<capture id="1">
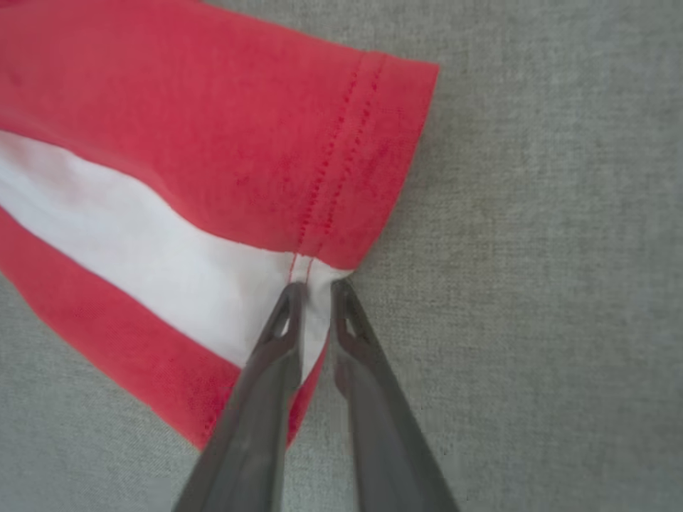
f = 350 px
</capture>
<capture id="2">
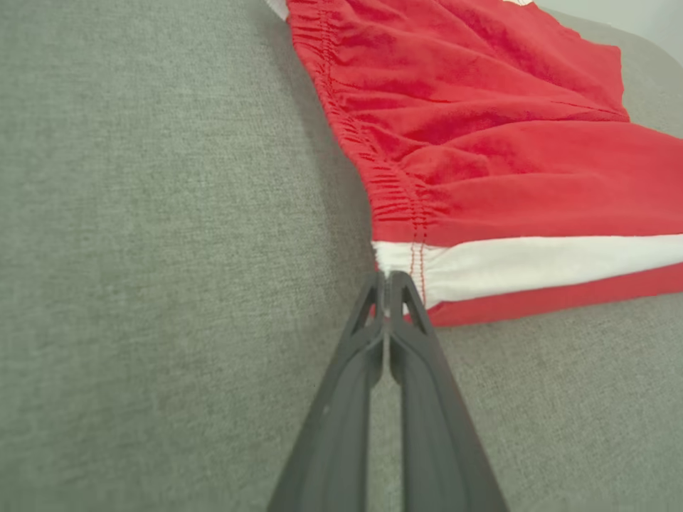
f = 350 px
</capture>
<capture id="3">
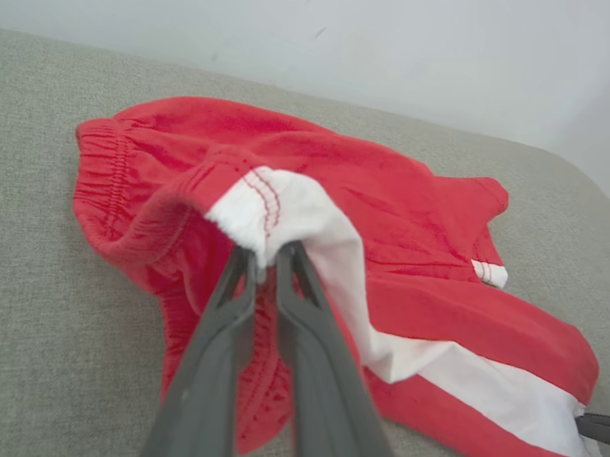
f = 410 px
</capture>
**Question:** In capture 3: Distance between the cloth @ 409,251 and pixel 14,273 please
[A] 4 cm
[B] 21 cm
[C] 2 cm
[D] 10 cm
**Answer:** B

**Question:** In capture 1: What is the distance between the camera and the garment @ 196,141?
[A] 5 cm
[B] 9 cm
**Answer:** B

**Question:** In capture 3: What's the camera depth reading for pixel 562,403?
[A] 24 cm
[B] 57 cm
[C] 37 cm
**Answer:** A

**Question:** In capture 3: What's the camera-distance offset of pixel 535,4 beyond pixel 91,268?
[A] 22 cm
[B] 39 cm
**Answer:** B

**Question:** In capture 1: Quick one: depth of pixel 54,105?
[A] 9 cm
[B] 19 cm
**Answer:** A

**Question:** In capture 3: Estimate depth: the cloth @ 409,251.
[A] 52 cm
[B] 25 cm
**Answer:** B

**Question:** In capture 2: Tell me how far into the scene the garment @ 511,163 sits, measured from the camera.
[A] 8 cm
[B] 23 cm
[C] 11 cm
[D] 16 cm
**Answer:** D

